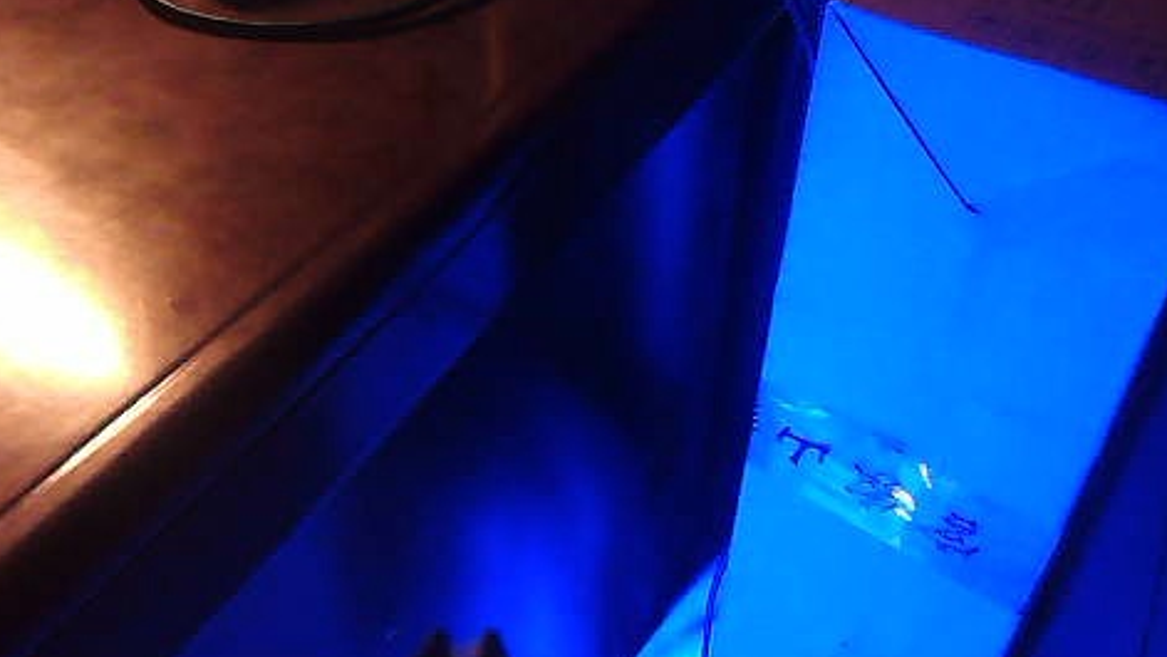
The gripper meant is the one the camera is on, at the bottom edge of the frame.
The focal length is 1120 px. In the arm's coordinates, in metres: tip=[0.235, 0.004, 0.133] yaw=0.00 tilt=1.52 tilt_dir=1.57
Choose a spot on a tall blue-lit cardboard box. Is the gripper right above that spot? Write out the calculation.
Tall blue-lit cardboard box: pixel (974, 345)
Going straight down, the gripper lands: below the picture
Error right in the picture ≈ 0.136 m
Error up in the picture ≈ 0.225 m
Picture right, in the arm's axes = (cos(yaw), sin(yaw)) = (cos(0.00), sin(0.00)) = (1.000, 0.000)
Picture up, in the arm's axes = (-sin(yaw), cos(yaw)) = (0.000, 1.000)
Move = error right × picture right + error up × picture up = 0.136 × (1.000, 0.000) + 0.225 × (0.000, 1.000) = (0.136, 0.225) m
Goal = tip + move = (0.235, 0.004) + (0.136, 0.225) = (0.371, 0.229) m
Length of the move = √(0.136² + 0.225²) = 0.263 m
Lined up (within 0.02 m)? 0.263 ≥ 0.02, so no
